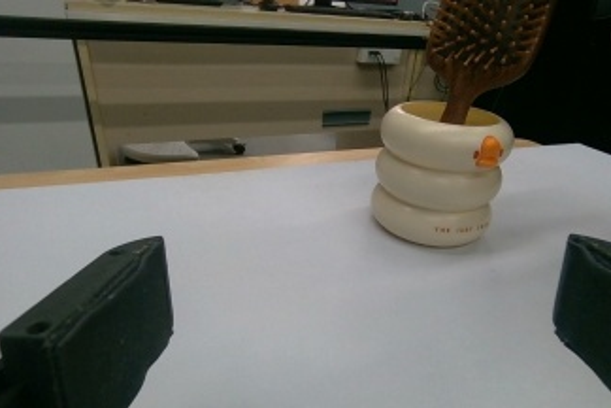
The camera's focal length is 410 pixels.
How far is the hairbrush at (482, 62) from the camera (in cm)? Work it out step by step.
True size ~ 7.5 cm
Endpoints: (429, 62), (532, 62)
Size in the image = 532 - 429 = 103 px
Depth = focal length * true size / size in the image = 410 * 7.5 / 103 = 29.9 cm
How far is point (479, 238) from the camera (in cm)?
34.9
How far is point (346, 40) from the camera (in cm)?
116.3
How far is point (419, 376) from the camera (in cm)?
21.4
